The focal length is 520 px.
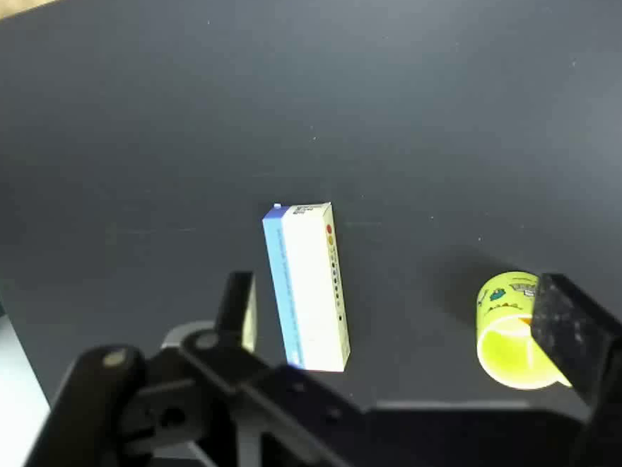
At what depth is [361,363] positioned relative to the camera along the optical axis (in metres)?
0.687

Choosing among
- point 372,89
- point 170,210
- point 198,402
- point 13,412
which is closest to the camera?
point 198,402

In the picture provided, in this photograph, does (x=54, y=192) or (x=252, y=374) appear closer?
(x=252, y=374)

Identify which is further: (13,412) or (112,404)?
(13,412)

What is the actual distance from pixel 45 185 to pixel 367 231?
0.448 meters

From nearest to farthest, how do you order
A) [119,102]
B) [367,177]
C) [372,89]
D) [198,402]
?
[198,402] → [372,89] → [367,177] → [119,102]

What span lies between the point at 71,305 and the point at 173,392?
29.83 inches

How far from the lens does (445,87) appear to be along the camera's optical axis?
0.527 meters

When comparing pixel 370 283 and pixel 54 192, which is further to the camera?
pixel 54 192

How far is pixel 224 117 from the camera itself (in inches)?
23.71

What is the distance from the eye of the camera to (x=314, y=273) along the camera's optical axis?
59.6 cm

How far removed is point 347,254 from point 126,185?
0.303 metres

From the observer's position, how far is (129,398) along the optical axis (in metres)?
0.099

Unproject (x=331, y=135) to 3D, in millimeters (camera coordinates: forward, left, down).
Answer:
(578, -22, -109)

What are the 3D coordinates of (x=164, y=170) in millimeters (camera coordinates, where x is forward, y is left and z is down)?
(651, 185, -80)

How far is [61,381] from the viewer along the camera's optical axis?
858mm

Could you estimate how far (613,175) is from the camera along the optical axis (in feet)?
1.704

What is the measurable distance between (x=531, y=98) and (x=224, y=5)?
0.331 metres

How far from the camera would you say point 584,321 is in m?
0.134

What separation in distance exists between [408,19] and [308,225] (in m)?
0.234

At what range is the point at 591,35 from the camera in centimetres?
47.9

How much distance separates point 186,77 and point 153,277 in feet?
0.928

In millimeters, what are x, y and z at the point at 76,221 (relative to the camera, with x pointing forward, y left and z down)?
(720, 328, -16)
